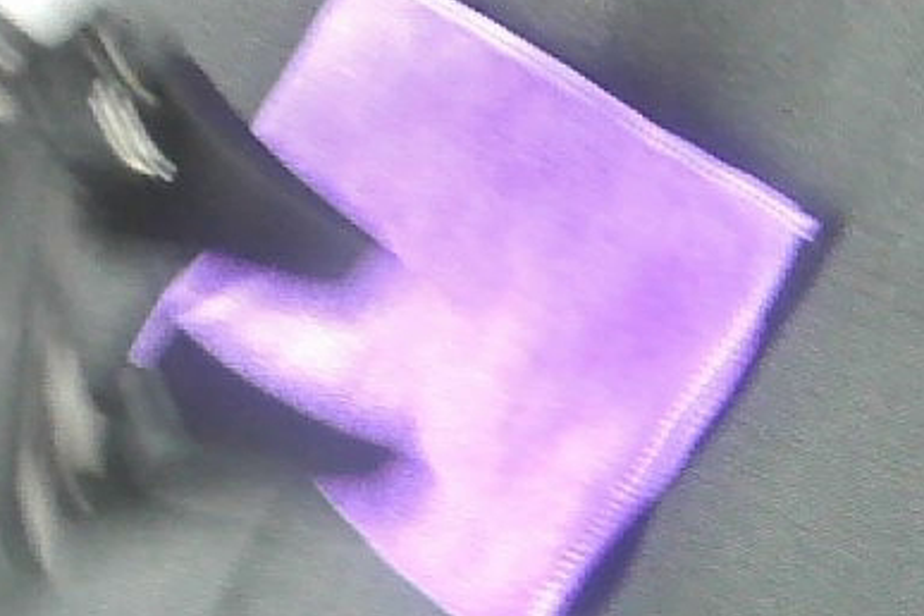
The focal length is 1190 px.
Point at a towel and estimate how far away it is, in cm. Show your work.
Location: (502, 340)
Opposite edges: (341, 511), (595, 87)
Size in the image = √((595 − 341)² + (511 − 87)²) = 494 px
Actual size ≈ 15.6 cm
Distance = focal length × actual size / size in the image = 1190 × 15.6 / 494 = 37.6 cm
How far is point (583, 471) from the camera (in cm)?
35.7
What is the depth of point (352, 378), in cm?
38.2
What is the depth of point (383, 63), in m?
0.39
